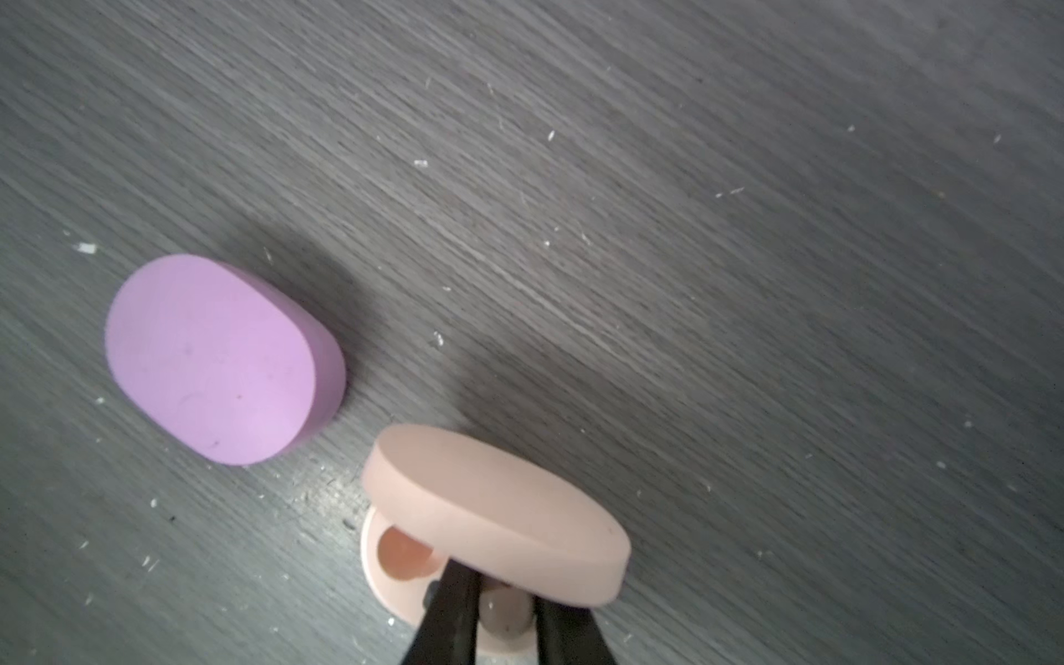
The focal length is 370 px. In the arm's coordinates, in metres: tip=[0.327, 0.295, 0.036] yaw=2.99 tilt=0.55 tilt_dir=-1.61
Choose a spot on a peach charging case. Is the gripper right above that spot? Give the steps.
Peach charging case: pixel (403, 581)
Spot straight below the gripper: (509, 513)
Error right in the image ≈ -0.027 m
Error up in the image ≈ -0.010 m
Image right, in the arm's axes = (cos(yaw), sin(yaw)) = (cos(2.99), sin(2.99)) = (-0.989, 0.151)
Image up, in the arm's axes = (-sin(yaw), cos(yaw)) = (-0.151, -0.989)
Move = error right × image right + error up × image up = -0.027 × (-0.989, 0.151) + (-0.010) × (-0.151, -0.989) = (0.028, 0.006) m
New position = tip + move = (0.327, 0.295) + (0.028, 0.006) = (0.355, 0.301) m
Length of the move = √(0.028² + 0.006²) = 0.029 m
Lined up (within 0.02 m)? 0.029 ≥ 0.02, so no
